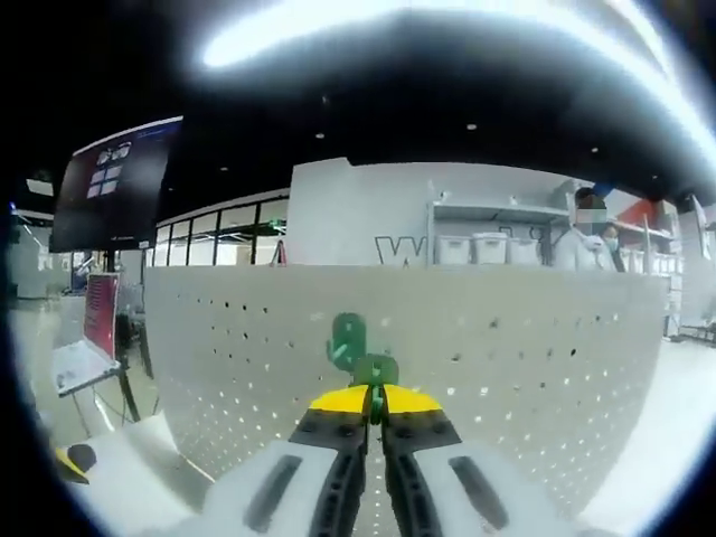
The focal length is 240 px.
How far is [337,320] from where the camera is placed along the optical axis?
0.559 ft

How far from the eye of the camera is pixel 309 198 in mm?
2770

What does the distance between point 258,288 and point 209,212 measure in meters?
5.212

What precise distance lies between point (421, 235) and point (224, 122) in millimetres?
2639

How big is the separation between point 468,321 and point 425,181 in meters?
2.784

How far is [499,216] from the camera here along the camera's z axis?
2.164m

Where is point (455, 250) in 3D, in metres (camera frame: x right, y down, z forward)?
(0.731, -0.214, 1.977)

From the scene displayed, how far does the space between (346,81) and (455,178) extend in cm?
168.0

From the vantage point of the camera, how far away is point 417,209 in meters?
2.636

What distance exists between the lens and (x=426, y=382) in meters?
0.155

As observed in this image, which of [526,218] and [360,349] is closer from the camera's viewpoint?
[360,349]

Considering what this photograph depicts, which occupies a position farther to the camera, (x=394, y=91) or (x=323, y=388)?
(x=394, y=91)

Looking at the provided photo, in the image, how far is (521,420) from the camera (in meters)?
0.136

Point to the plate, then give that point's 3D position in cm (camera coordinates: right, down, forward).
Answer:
(503, 358), at (9.5, 6.0, 14.3)

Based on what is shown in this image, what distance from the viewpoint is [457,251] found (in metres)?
1.975

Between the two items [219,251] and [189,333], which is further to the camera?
[219,251]

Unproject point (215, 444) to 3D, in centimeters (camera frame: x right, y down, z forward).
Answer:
(-21.8, 23.7, 20.8)

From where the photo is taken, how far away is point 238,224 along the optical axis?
377.9 centimetres

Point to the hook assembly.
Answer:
(358,352)
